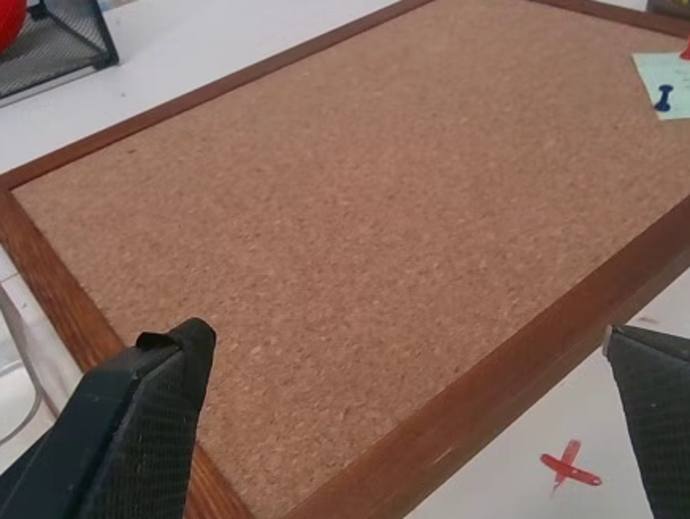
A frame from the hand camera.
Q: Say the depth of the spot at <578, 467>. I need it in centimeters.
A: 18.9 centimeters
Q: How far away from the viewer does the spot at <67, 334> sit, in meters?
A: 0.247 meters
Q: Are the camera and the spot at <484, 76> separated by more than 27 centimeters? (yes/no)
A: yes
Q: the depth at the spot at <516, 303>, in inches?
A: 8.9 inches
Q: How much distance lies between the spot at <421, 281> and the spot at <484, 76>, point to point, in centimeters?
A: 17.6 centimeters
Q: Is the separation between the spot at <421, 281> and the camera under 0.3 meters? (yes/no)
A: yes
